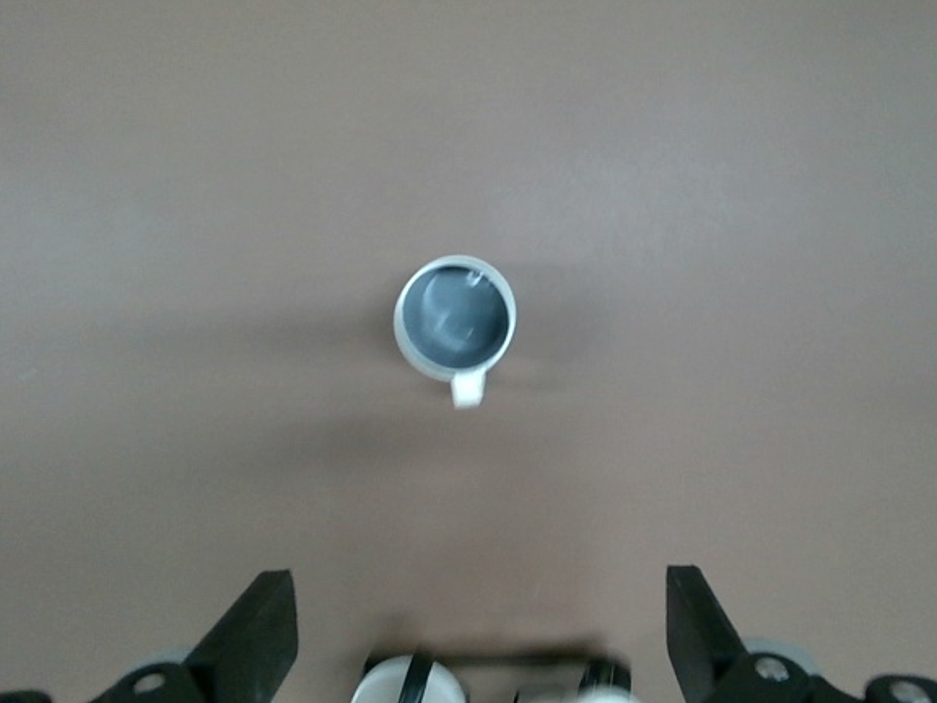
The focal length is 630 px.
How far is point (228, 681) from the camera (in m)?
0.12
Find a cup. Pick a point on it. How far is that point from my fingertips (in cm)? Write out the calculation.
Where the fingertips would meet: at (481, 578), depth ~ 16.4 cm
Cup: at (456, 306), depth ~ 50.4 cm
Forward = object depth - fingertip depth = 50.4 - 16.4 = 34.0 cm
Right of the fingertips ~ -4.3 cm
Down from the fingertips ~ -9.4 cm
Distance = sqrt(forward**2 + right**2 + down**2) = sqrt(34.0**2 + (-4.3)**2 + (-9.4)**2) = 35.5 cm
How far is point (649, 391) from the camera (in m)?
0.55
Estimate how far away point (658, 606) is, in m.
0.57
